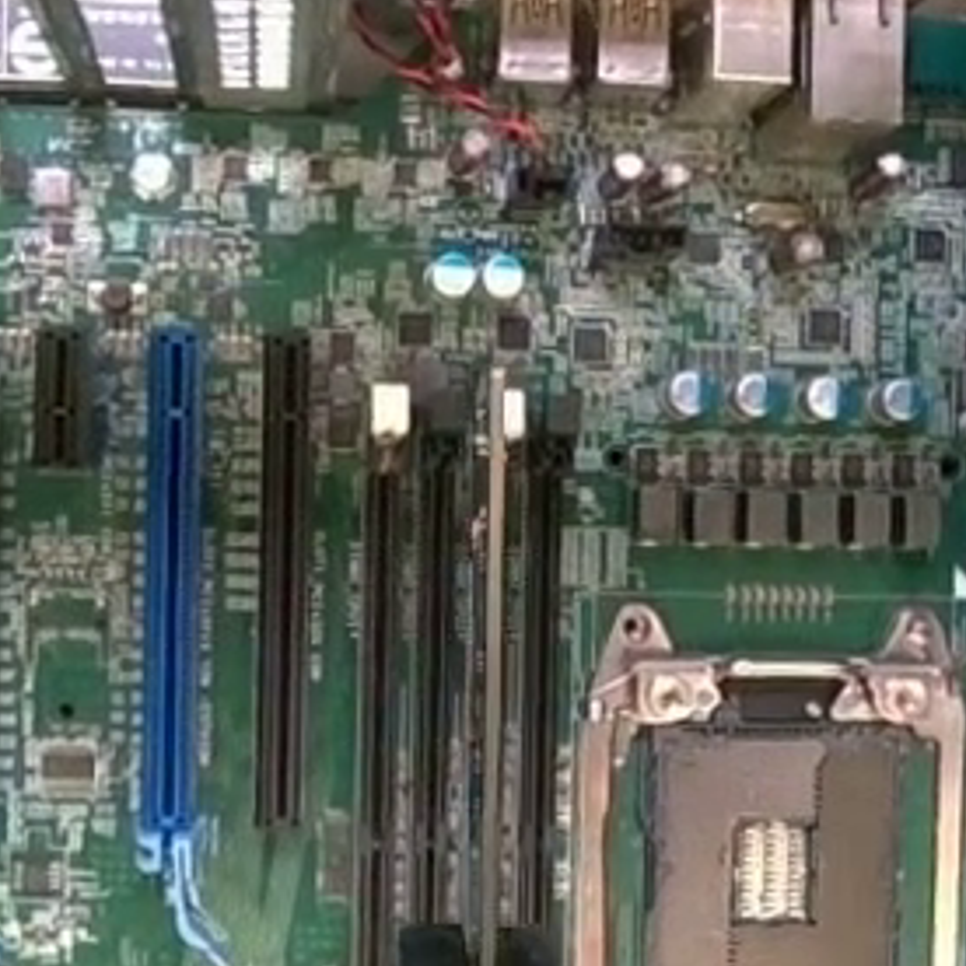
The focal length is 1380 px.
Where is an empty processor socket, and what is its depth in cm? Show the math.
Position in the image: (778, 852)
Edges: (572, 827), (964, 827)
Size in the image = 964 − 572 = 392 px
Actual size ≈ 7.8 cm
Distance from the camera = focal length × actual size ÷ size in the image = 1380 × 7.8 ÷ 392 = 27.5 cm
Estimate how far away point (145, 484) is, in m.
0.249
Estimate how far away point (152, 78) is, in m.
0.244
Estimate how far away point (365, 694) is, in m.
0.260
